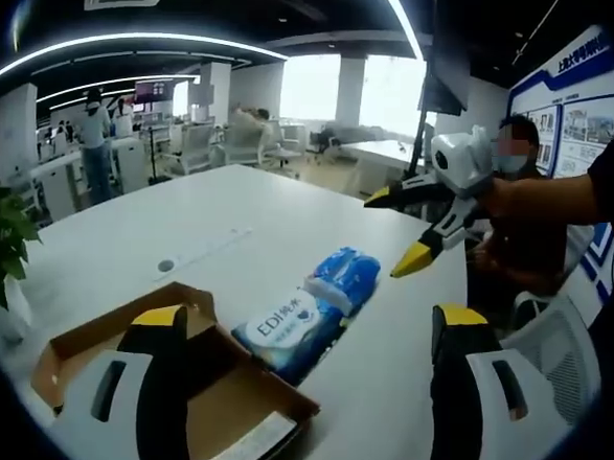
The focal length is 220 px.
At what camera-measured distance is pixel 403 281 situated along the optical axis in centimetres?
45.7

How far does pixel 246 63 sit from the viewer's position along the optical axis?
4838mm

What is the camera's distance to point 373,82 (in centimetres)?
386.1

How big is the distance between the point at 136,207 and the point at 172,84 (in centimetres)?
292.8

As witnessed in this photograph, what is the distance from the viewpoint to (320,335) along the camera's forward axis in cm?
28.9

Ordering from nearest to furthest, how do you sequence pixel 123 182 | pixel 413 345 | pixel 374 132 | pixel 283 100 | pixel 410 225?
1. pixel 413 345
2. pixel 410 225
3. pixel 123 182
4. pixel 374 132
5. pixel 283 100

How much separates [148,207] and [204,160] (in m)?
2.13

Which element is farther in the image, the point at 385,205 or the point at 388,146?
the point at 388,146

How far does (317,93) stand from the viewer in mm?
4511

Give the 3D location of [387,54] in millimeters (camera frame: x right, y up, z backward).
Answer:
(1752, 3718, -3419)

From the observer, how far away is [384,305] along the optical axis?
1.301 ft

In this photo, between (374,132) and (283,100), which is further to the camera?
(283,100)

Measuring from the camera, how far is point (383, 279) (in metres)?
0.46

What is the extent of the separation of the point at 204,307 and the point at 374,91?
5.06 meters

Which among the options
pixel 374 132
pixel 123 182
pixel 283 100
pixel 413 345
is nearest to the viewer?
pixel 413 345

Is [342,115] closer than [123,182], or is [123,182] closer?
[123,182]

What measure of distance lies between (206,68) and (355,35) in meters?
4.12

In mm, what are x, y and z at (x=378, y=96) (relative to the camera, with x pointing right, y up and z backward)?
(1538, 2829, -3955)

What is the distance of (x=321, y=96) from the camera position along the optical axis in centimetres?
449.5

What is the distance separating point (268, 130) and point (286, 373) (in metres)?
2.77

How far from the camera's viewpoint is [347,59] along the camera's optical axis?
12.677 ft

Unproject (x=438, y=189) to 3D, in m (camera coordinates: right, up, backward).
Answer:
(0.180, 0.052, -0.261)

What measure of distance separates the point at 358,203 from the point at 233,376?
0.72 meters
